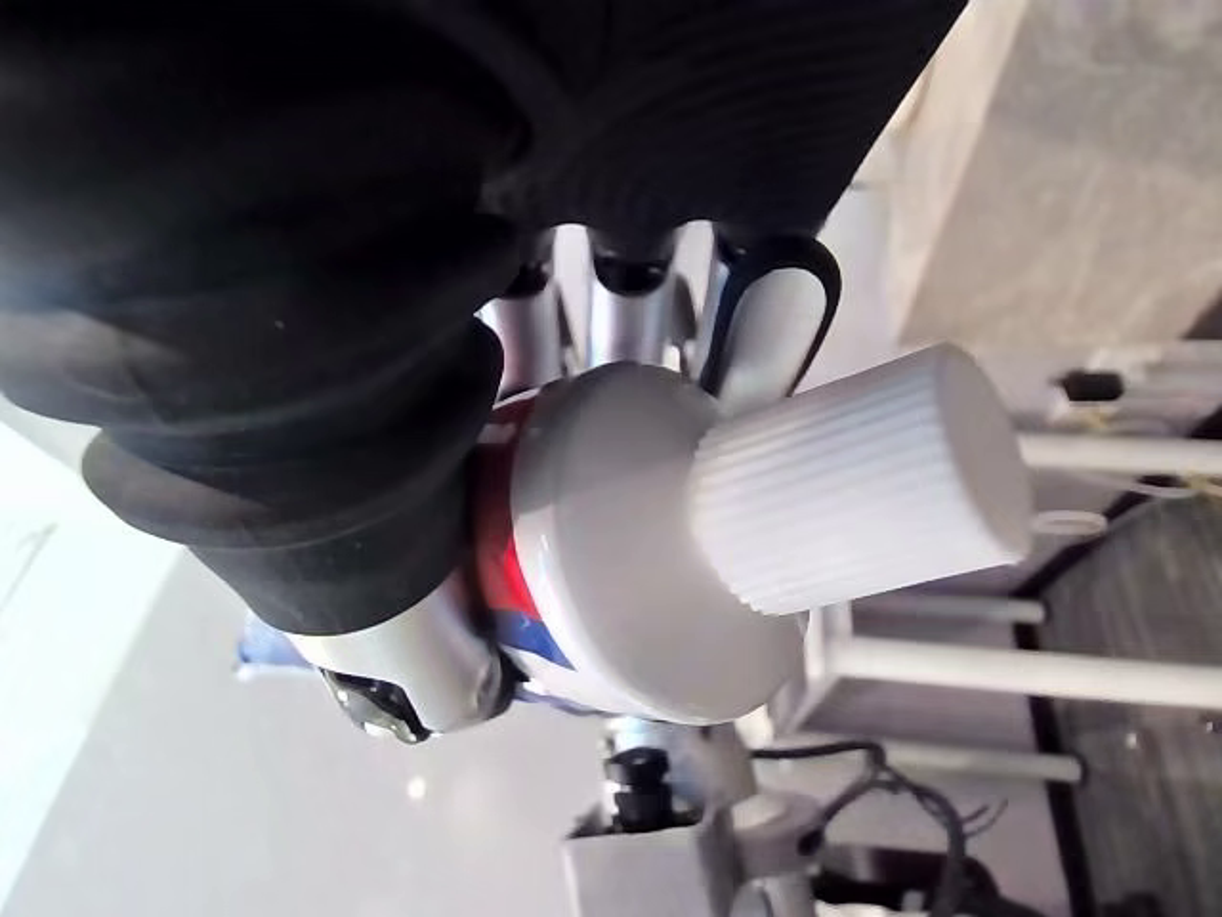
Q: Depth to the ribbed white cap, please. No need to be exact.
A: around 7 centimeters
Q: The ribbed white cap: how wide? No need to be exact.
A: around 3 centimeters
